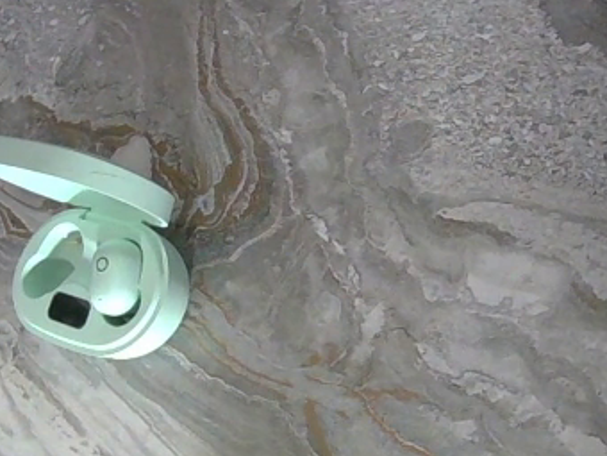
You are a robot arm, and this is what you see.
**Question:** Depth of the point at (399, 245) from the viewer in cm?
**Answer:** The picture puts the point at (399, 245) at a depth of 18.5 centimetres.

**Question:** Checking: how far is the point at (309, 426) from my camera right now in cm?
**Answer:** The point at (309, 426) sits 17.9 centimetres from the camera.

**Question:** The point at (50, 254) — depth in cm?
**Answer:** The point at (50, 254) has a depth from the camera of 21.8 centimetres.

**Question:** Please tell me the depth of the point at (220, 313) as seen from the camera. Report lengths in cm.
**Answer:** The depth at the point at (220, 313) is 20.3 centimetres.

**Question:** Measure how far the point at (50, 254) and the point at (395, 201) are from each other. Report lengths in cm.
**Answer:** The distance from the point at (50, 254) to the point at (395, 201) is 10.8 centimetres.

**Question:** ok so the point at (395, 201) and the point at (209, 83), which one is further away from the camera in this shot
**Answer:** From the camera's viewpoint, the farther of the point at (395, 201) and the point at (209, 83) is the point at (209, 83).

